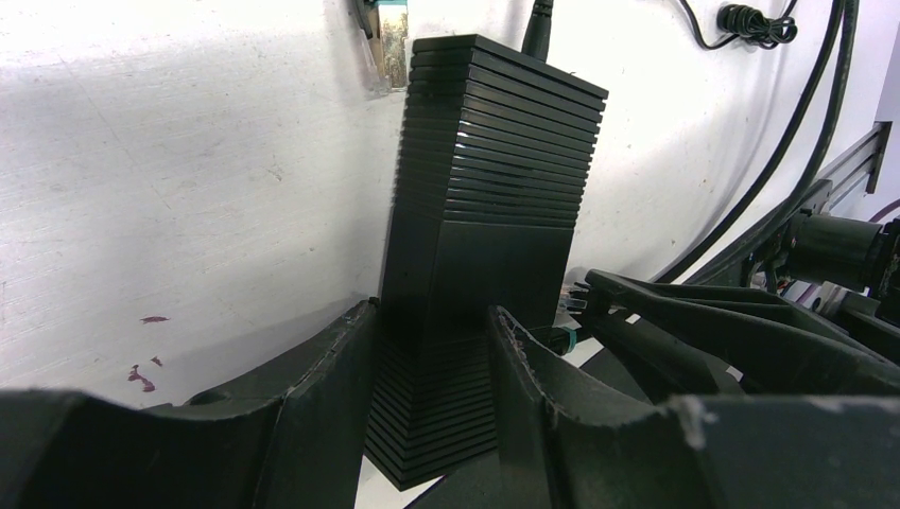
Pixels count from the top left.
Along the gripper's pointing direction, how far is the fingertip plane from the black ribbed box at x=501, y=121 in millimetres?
About 36 mm.

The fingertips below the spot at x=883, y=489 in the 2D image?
No.

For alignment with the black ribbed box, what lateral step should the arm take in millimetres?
Right: 21 mm.

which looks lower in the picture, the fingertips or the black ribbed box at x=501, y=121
The fingertips.

